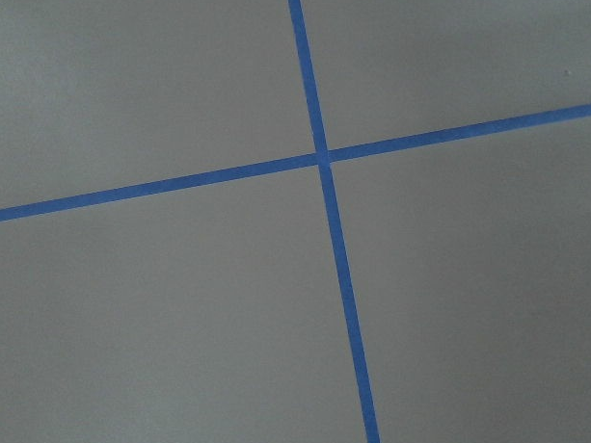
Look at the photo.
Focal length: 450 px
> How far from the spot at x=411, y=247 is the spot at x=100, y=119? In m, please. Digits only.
0.278
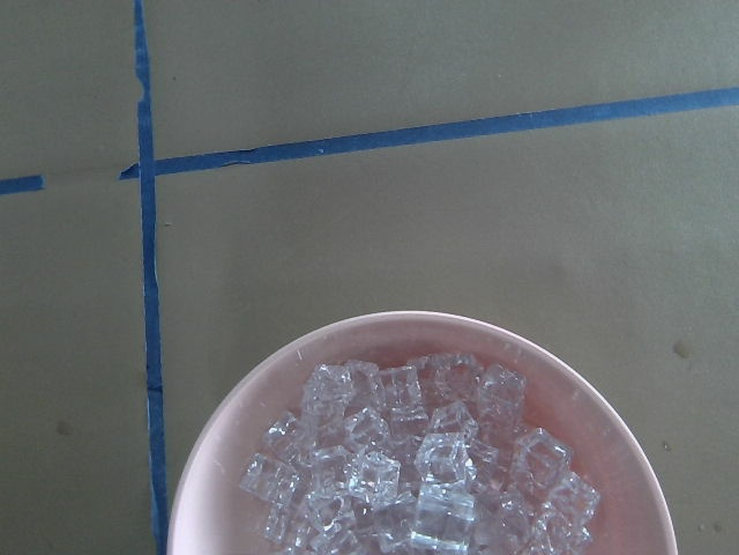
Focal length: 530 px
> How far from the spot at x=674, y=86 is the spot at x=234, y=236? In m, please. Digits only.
0.281
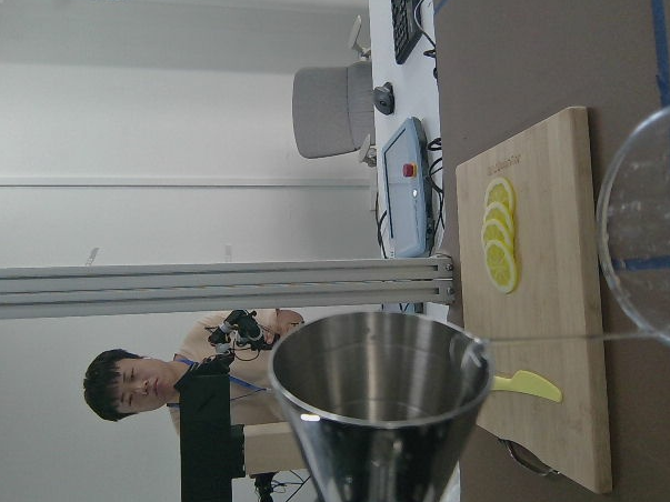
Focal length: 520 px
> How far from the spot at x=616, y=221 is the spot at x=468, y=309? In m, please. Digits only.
0.509
